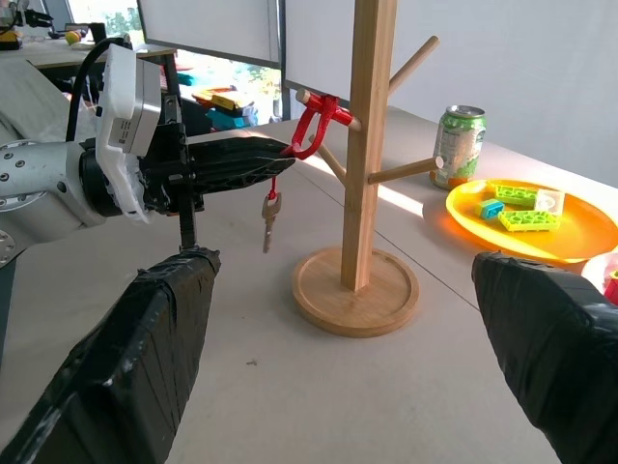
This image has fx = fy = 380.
(1) How far is pixel (542, 260) from where the picture was taken in cm? Return JSON.
Solution: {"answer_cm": 41.7}
(2) the depth at pixel (319, 368) in cm? Return JSON.
Solution: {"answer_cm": 31.1}
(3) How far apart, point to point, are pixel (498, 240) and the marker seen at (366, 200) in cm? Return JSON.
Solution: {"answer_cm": null}
